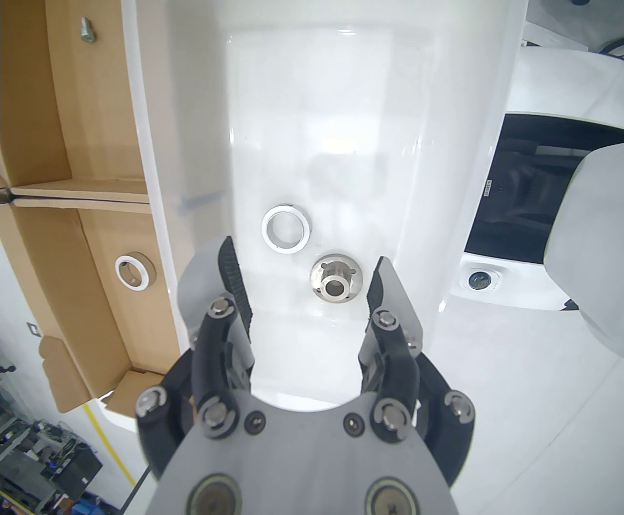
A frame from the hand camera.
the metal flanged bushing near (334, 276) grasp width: 5.2 centimetres
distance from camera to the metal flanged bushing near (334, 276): 22.5 centimetres
